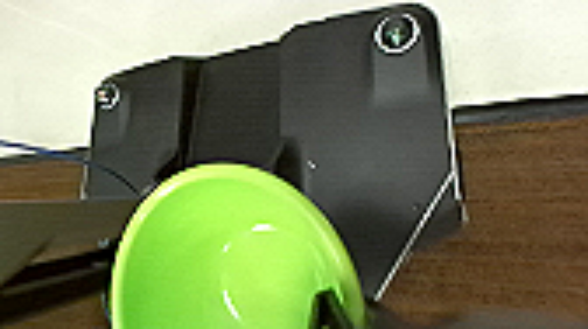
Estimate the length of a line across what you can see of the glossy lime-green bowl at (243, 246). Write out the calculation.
Actual size ≈ 10.8 cm
Edges: (120, 246), (341, 246)
Size in the image = 341 − 120 = 221 px
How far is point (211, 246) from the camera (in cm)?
17.9
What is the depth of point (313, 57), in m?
0.466
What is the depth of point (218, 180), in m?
0.157
